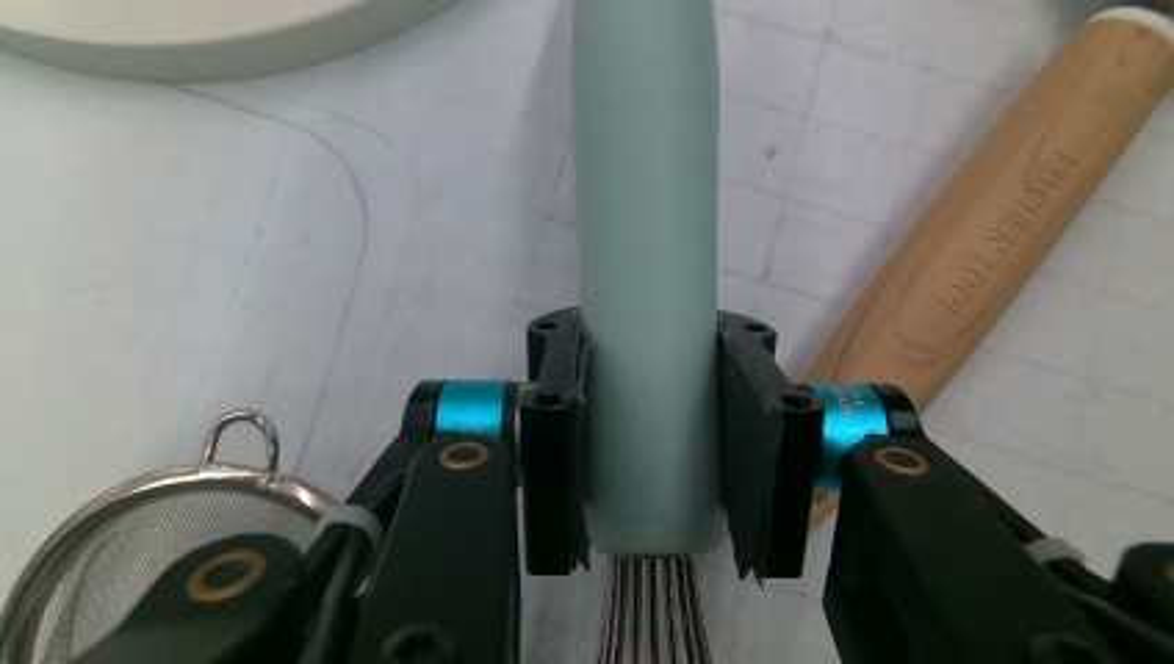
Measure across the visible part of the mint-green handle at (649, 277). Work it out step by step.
Real size ≈ 2.0 cm
Opposite edges: (583, 278), (716, 277)
Apparent size = √((716 - 583)² + (278 - 277)²) = 133 px
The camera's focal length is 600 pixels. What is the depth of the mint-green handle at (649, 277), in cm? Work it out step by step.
Distance from the camera = focal length × real size / apparent size = 600 × 2.0 / 133 = 9.0 cm
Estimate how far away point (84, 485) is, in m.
0.120
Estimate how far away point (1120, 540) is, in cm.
11.9
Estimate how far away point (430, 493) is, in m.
0.063
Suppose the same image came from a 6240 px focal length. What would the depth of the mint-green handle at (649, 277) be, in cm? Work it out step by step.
Distance from the camera = focal length × real size / apparent size = 6240 × 2.0 / 133 = 93.8 cm
